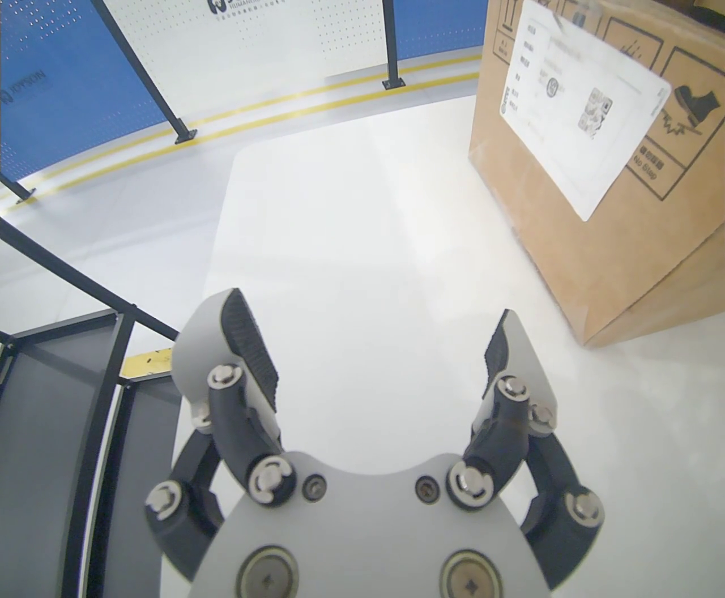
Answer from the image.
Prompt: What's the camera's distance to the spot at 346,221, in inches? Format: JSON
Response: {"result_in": 11.1}

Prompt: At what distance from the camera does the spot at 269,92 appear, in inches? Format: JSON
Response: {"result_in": 86.6}

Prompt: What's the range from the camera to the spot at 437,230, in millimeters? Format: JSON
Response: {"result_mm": 258}

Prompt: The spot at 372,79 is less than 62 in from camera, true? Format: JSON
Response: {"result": false}

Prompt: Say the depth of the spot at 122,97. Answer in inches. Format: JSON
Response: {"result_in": 72.0}

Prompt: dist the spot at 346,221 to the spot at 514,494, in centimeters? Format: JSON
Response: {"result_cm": 25.7}

